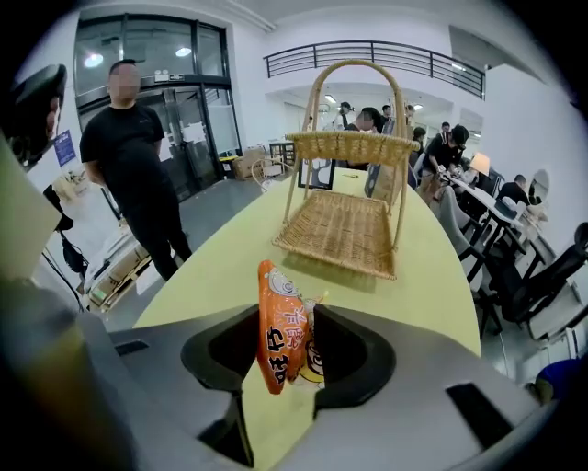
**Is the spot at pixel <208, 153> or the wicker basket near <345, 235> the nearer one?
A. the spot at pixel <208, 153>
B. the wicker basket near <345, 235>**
B. the wicker basket near <345, 235>

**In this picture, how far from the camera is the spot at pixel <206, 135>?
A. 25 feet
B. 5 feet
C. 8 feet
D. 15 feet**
C. 8 feet

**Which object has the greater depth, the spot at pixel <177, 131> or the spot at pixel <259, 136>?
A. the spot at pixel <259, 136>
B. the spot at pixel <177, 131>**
A. the spot at pixel <259, 136>

